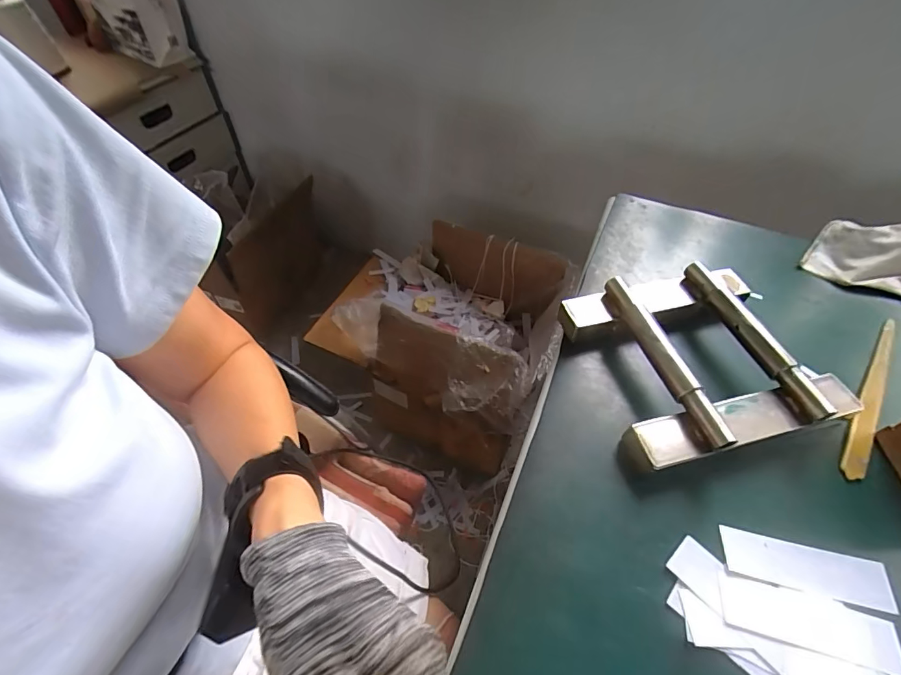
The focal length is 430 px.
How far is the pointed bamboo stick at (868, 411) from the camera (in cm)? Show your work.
Edges: (888, 319), (849, 481)
True span ≈ 15.3 cm
Span in pixels = √((888 - 849)² + (481 - 319)²) = 167 px
Depth = focal length · true span / span in pixels = 430 · 15.3 / 167 = 39.4 cm
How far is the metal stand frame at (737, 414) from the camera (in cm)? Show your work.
Edges: (623, 451), (848, 388)
True span ≈ 21.6 cm
Span in pixels = √((848 - 623)² + (451 - 388)²) = 234 px
Depth = focal length · true span / span in pixels = 430 · 21.6 / 234 = 39.7 cm
